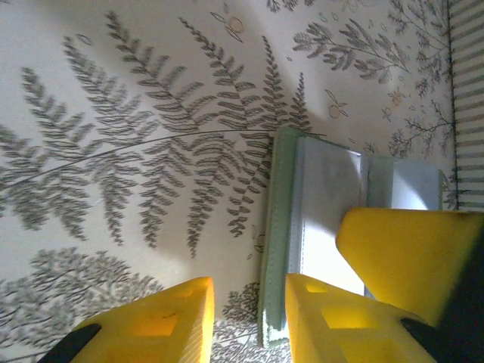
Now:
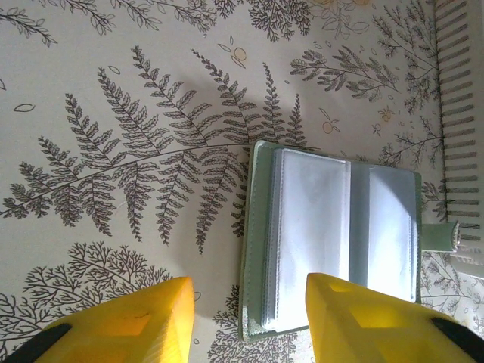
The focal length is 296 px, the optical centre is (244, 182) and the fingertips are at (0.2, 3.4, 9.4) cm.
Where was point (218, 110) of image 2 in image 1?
[211, 90]
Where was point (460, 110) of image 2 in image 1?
[474, 92]
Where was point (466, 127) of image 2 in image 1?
[480, 112]
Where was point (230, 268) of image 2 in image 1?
[226, 273]
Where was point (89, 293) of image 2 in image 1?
[59, 310]
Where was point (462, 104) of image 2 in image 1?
[477, 86]
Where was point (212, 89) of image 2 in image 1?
[204, 66]
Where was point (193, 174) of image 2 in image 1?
[183, 165]
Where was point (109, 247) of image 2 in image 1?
[83, 254]
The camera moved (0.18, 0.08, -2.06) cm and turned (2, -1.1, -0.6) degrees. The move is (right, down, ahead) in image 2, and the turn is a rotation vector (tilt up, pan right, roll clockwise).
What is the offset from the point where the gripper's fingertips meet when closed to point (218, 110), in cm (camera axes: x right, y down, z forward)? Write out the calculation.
Match in image 1: (211, 90)
Lens distortion: small
With the camera's turn undone = (211, 90) rotated by (-2, 1.1, 0.6) degrees = (218, 101)
Parallax in y = 101 - 110 = -9 px, too small to triangulate
Estimated depth: about 15.6 cm
Right of the camera = (x - centre x) * depth / focal length = (218 - 244) * 15.6 / 296 = -1.4 cm
Down from the camera = (y - centre y) * depth / focal length = (110 - 182) * 15.6 / 296 = -3.8 cm
Offset = (right, down, depth) - fingertips = (-1.4, -3.8, 15.6) - (0.2, 3.4, 9.4) = (-1.6, -7.2, 6.2) cm
Would closing now pinch that exact spot? no
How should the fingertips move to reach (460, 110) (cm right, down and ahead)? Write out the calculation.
Match in image 1: (474, 92)
Lens distortion: small
With the camera's turn undone = (474, 92) rotated by (-2, 1.1, 0.6) degrees = (482, 104)
Parallax in x = 482 - 460 = 22 px
Pixels from centre = 482 - 244 = 238 px
Depth = (focal length * move right - pixels from centre * move ahead) / parallax = (296 * 0.18 - 238 * (-2.06)) / 22 = (53.28 - (-490.28)) / 22 = 543.56 / 22 = 24.7 cm
Right of the camera: about 18.3 cm
Down from the camera: about -6.1 cm
Offset = (right, down, depth) - fingertips = (18.3, -6.1, 24.7) - (0.2, 3.4, 9.4) = (18.1, -9.5, 15.3) cm
Would closing now pinch that exact spot? no
